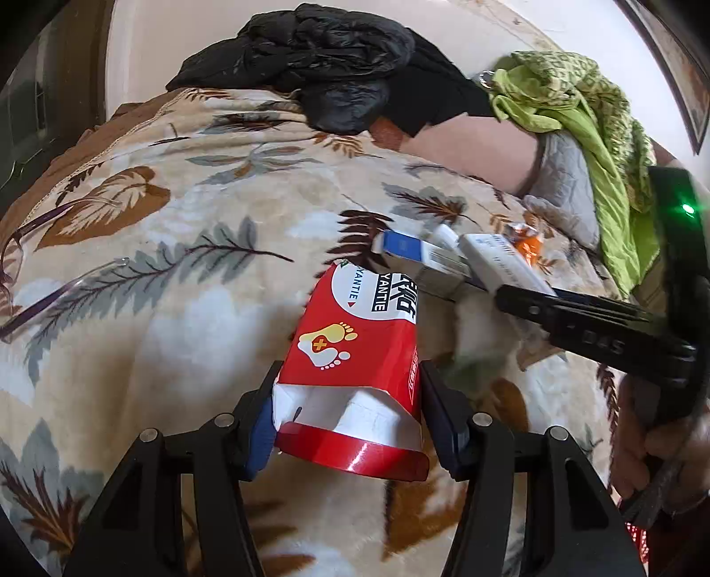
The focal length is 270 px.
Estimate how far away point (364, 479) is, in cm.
12.4
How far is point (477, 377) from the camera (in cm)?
19.3
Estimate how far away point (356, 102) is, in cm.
41.8
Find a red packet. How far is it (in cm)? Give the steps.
Position in the image: (355, 355)
Endpoints: (276, 378), (418, 368)
Size in the image = √((418 − 276)² + (378 − 368)²) = 142 px
Real size ≈ 5.4 cm
Depth = focal length × real size / size in the image = 270 × 5.4 / 142 = 10.3 cm
